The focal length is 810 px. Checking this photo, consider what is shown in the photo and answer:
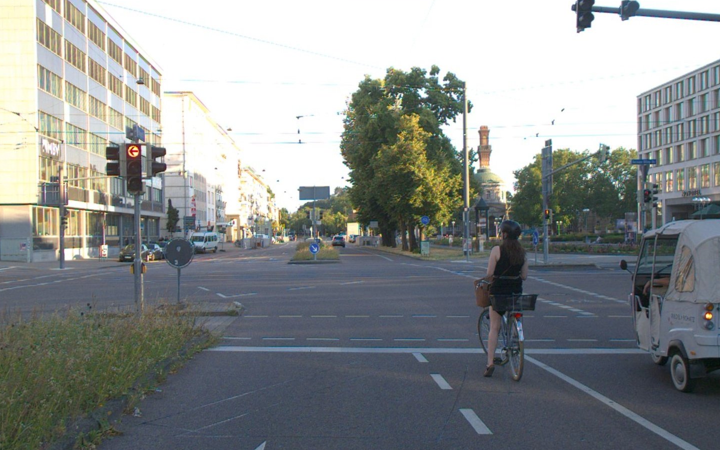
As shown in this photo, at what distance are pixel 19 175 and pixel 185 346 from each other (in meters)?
54.0

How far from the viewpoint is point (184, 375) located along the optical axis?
895 cm

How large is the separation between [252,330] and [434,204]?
5183 cm

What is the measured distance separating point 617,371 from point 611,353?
155cm

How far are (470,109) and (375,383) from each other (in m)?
67.7

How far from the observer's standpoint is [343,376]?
923 cm

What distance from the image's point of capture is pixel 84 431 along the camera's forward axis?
583cm

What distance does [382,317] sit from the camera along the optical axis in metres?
16.5

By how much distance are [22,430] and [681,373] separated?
21.8 feet

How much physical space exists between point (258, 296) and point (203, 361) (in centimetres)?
1173

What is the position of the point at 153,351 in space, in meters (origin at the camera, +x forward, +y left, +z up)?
(9.14, 2.36, -1.38)

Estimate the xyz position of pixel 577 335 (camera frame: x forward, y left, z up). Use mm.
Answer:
(13542, -3606, -1757)

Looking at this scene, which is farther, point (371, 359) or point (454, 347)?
point (454, 347)

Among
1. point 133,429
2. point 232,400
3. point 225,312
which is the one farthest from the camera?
point 225,312

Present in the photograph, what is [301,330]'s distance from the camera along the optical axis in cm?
1407

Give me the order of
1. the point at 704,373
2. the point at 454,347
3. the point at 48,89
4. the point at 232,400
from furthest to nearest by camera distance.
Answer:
the point at 48,89, the point at 454,347, the point at 704,373, the point at 232,400

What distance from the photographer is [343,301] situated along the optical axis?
2031 cm

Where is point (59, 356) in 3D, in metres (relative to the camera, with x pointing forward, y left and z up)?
(8.13, 3.06, -1.28)

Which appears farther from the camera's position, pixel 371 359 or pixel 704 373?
pixel 371 359

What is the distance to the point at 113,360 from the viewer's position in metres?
7.12

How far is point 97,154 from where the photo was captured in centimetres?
7546

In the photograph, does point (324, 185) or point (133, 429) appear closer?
point (133, 429)

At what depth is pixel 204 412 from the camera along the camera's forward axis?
280 inches
